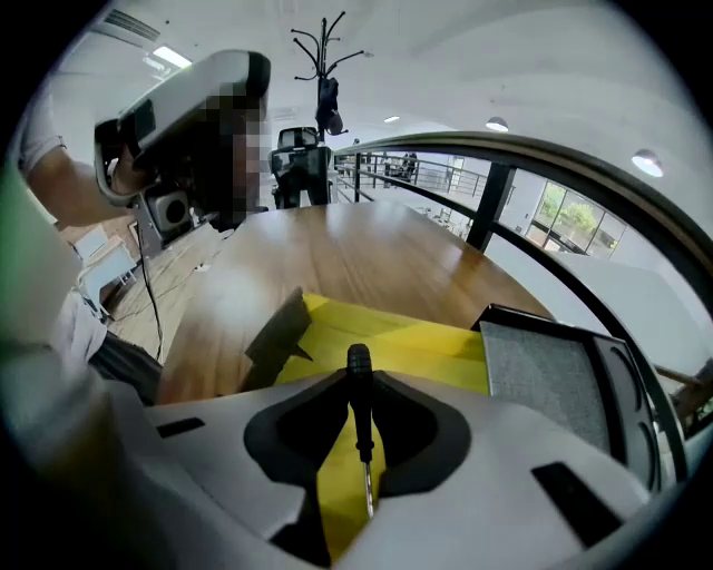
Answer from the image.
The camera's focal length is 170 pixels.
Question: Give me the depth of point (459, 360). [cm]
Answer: 15.4 cm

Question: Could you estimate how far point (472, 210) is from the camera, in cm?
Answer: 43.4 cm

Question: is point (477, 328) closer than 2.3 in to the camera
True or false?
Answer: false

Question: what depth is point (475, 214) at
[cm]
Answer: 43.0 cm

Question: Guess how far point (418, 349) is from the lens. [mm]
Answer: 165 mm

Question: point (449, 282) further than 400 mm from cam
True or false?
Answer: false

